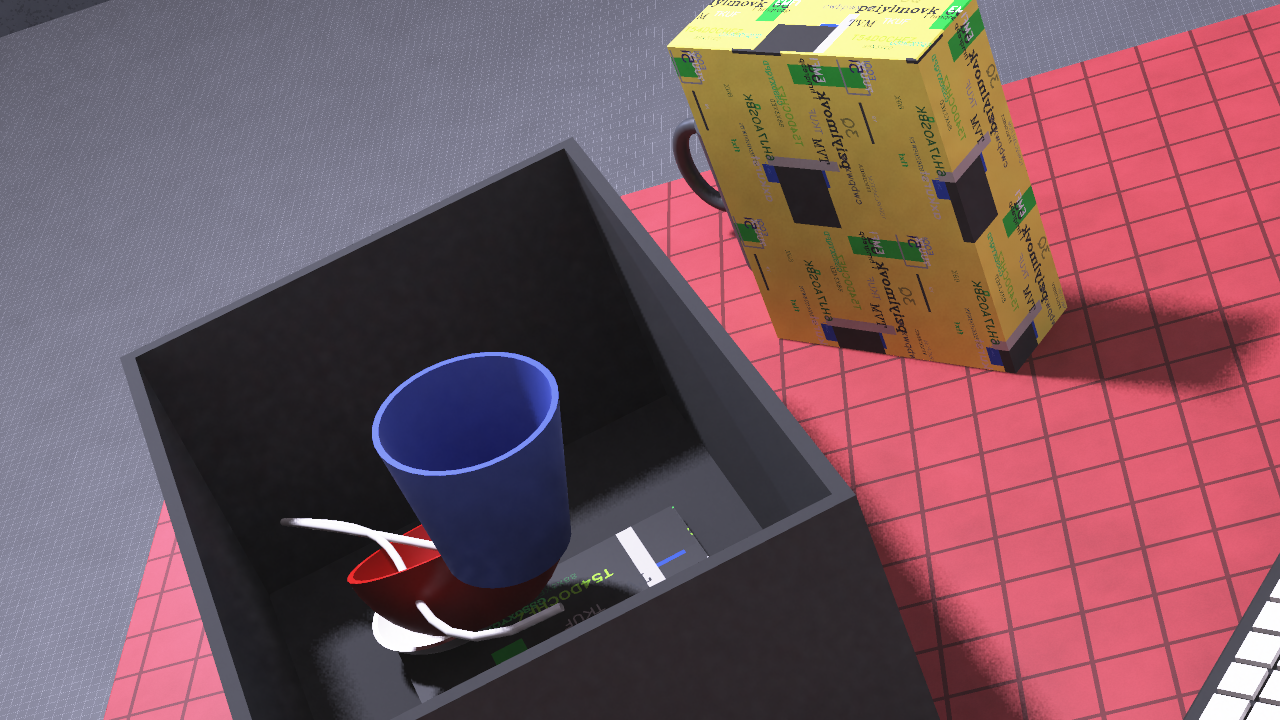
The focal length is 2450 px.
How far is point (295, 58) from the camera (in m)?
3.606
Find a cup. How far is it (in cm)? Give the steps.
Position in the image: (494, 499)
Endpoints: (460, 356), (481, 587)
Size in the image = sqrt((481 - 460)**2 + (587 - 356)**2) = 232 px
Physical size ~ 10.4 cm
Distance from the camera = focal length * physical size / size in the image = 2450 * 10.4 / 232 = 109.8 cm
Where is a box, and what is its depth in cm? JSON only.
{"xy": [874, 175], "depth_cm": 124.3}
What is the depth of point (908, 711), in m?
1.025
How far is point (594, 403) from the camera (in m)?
1.353
